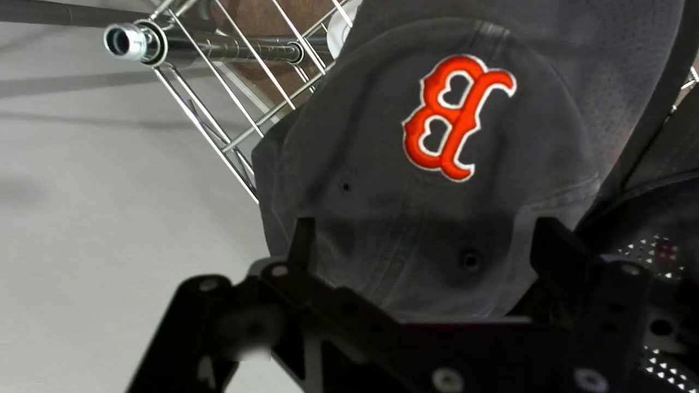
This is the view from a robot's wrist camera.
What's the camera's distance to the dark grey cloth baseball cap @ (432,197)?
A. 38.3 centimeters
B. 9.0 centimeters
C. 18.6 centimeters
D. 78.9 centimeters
C
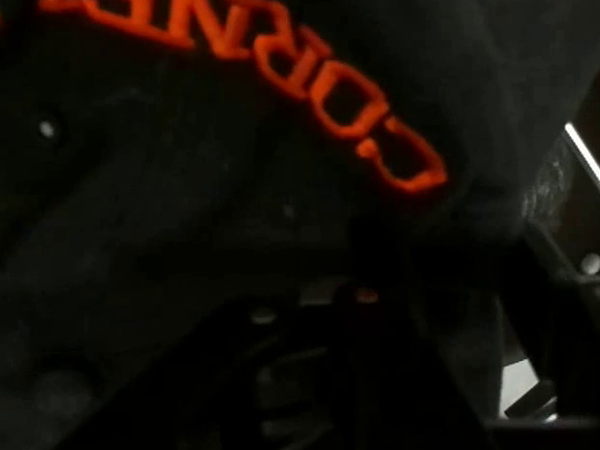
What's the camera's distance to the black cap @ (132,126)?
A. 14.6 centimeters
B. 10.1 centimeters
A
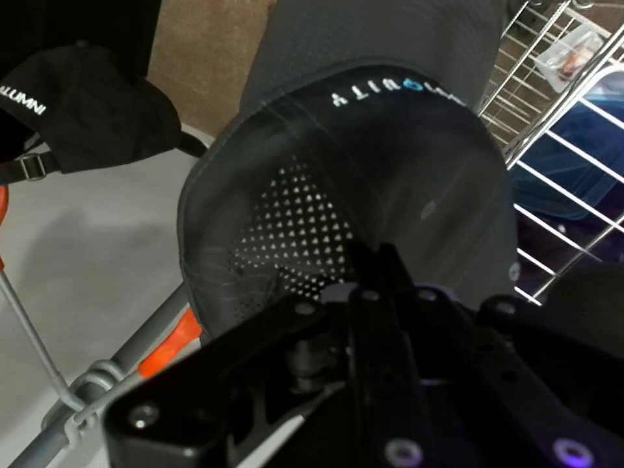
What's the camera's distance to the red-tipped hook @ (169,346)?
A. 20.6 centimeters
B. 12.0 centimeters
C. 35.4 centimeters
C
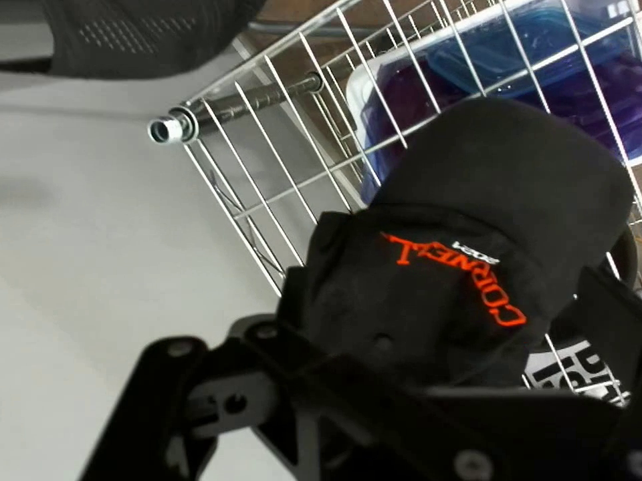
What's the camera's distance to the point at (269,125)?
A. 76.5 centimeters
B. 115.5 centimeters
B
